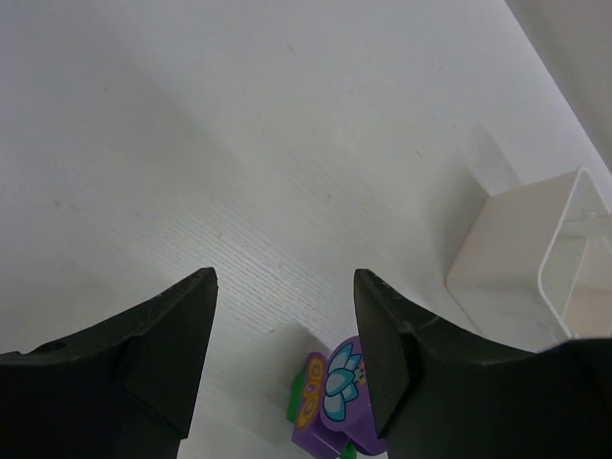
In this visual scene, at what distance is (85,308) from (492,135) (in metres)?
0.420

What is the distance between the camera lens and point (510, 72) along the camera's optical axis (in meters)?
0.458

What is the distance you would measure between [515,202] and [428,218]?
8.8 centimetres

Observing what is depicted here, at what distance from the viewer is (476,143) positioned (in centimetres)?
40.6

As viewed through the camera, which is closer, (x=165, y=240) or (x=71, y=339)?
(x=71, y=339)

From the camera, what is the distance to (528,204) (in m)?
0.344

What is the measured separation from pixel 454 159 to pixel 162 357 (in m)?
0.361

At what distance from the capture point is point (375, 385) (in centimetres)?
11.1

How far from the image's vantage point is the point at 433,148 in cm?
36.9

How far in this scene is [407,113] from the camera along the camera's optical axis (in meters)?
0.353

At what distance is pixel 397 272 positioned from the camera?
0.328 metres

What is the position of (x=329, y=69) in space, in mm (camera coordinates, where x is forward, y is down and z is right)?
(308, -129, 19)

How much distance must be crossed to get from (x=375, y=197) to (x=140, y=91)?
191 millimetres

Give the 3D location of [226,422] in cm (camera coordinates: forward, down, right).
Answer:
(23.7, 12.1, -5.0)

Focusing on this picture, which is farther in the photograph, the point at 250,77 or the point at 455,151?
the point at 455,151

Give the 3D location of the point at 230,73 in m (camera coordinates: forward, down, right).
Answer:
(0.261, -0.106, -0.051)

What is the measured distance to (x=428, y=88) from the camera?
0.372 m

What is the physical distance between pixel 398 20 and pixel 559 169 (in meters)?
0.310

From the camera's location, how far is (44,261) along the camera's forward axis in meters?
0.194

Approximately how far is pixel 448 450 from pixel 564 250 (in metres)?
0.400

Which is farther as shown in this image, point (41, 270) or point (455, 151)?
point (455, 151)

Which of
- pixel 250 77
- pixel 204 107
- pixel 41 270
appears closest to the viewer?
pixel 41 270

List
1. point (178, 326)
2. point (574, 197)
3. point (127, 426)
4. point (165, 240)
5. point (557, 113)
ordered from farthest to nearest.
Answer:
point (557, 113) → point (574, 197) → point (165, 240) → point (178, 326) → point (127, 426)
